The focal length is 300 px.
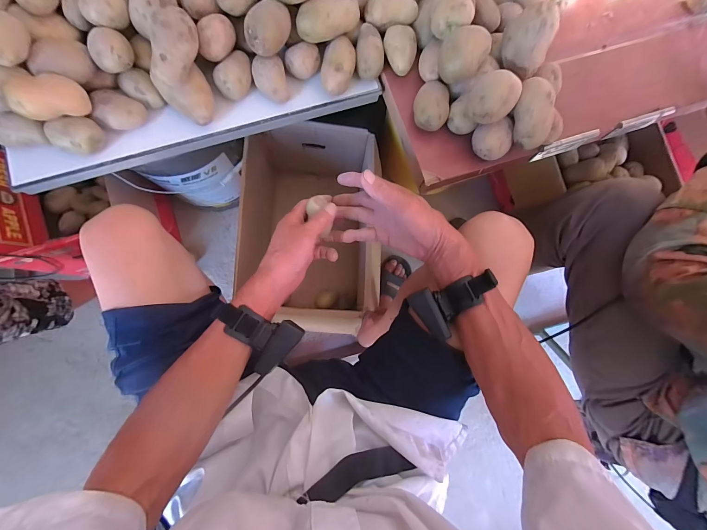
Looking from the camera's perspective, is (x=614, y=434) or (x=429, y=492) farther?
(x=614, y=434)

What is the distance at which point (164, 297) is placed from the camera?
0.442 metres

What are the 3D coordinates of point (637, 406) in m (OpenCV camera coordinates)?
(0.441, 0.220, 0.466)

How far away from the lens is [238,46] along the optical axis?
467 mm

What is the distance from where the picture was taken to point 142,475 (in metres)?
0.273

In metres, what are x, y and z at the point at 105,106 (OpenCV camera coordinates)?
(-0.357, -0.229, 0.435)

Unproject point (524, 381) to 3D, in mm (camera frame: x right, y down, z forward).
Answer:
(183, 124, 322)

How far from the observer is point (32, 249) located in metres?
0.595

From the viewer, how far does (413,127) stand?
47.9 centimetres

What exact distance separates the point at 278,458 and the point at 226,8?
0.592 meters

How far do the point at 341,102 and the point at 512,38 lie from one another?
10.26 inches

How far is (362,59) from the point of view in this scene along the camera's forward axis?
0.470 m

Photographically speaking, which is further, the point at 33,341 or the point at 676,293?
the point at 33,341

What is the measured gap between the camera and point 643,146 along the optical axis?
0.709m

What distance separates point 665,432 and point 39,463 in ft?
4.229

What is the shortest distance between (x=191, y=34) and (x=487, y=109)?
1.348 ft

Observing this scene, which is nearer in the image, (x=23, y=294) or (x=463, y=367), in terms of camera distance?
(x=463, y=367)

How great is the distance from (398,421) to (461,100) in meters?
0.473

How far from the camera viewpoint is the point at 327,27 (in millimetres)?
436

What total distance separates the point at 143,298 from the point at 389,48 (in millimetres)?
519

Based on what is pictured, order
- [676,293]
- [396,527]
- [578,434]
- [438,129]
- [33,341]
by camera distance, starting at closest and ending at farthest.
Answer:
[396,527], [578,434], [676,293], [438,129], [33,341]

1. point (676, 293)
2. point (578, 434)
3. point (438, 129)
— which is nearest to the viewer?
point (578, 434)

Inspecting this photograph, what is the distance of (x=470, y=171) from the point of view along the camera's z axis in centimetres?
48.6
